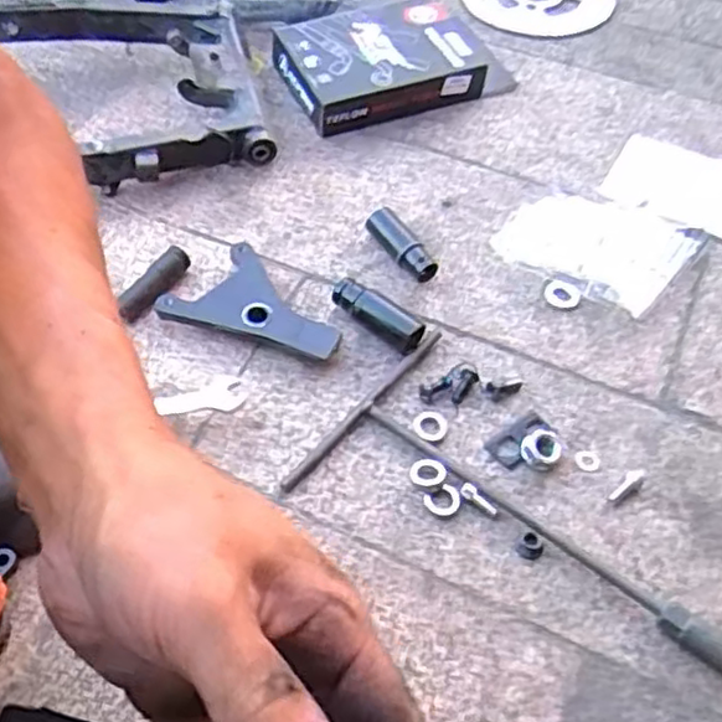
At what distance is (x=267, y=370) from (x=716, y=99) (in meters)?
0.556

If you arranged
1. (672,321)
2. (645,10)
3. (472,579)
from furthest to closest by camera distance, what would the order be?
(645,10)
(672,321)
(472,579)

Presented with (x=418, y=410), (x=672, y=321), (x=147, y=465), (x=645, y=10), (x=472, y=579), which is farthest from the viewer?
(x=645, y=10)

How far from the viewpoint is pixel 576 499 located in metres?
0.581

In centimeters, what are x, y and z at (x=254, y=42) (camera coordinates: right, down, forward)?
(-11.5, -34.2, 84.8)

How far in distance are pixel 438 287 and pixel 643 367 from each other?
0.549ft

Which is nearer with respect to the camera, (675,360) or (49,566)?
(49,566)

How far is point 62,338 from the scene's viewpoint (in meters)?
0.254

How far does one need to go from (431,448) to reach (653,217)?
318mm

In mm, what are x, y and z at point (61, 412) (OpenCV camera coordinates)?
(-92, 16, 240)

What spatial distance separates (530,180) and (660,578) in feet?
1.238

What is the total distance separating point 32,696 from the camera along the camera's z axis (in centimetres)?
47.9

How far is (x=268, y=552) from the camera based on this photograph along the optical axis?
0.737 ft

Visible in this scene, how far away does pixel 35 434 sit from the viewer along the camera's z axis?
0.245m

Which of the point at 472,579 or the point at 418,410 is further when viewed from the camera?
the point at 418,410

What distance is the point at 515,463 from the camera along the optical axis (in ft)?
1.943

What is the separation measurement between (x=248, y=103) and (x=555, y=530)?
1.536ft

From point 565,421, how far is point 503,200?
233 millimetres

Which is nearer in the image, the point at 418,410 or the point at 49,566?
the point at 49,566

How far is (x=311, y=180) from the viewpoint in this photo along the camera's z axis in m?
0.744

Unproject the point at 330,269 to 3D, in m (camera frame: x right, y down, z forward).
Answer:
(-0.027, -0.077, 0.681)

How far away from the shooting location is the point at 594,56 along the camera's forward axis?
877 millimetres

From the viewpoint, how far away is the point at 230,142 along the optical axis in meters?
0.724
